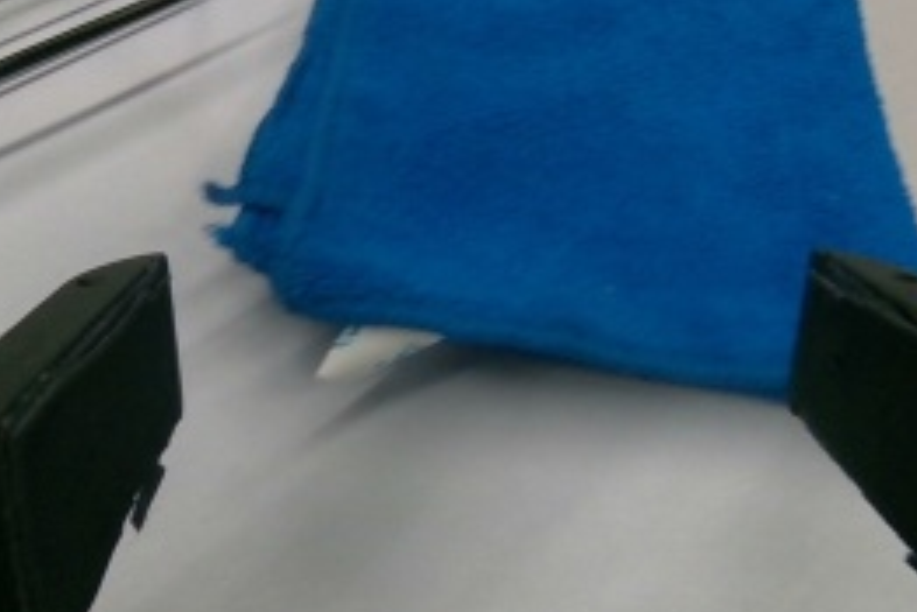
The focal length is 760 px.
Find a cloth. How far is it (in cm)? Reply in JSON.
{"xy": [593, 155], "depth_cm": 18.4}
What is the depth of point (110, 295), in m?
0.085
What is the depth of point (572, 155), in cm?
18.4
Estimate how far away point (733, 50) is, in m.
0.208
